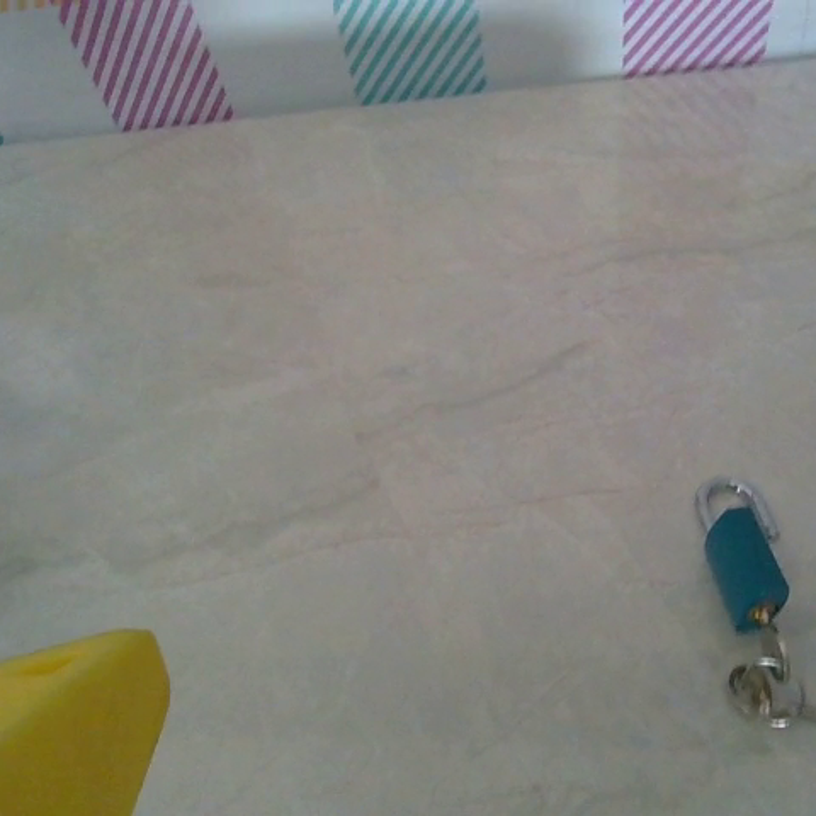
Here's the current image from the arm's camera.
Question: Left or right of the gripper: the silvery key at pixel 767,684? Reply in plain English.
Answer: In the photo, the silvery key at pixel 767,684 is found to the right of the gripper.

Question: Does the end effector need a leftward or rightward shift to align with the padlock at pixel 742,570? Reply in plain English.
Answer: The side of the gripper that the padlock at pixel 742,570 is on is the right.

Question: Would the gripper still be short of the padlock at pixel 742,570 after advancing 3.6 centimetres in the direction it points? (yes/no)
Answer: Yes.

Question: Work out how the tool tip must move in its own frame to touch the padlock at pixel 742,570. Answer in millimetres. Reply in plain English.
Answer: In the gripper frame, the offset from the fingertips to the padlock at pixel 742,570 is 64 millimetres to the right, 41 millimetres down and 69 millimetres forward.

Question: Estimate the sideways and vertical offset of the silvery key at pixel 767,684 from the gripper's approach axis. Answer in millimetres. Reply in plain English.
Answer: To line the gripper up with the silvery key at pixel 767,684 in its own frame, it should move 70 millimetres to the right and 65 millimetres down.

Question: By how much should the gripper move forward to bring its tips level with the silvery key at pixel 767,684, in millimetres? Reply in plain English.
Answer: Projected onto the approach axis, the distance from the fingertips to the silvery key at pixel 767,684 comes to 54 millimetres.

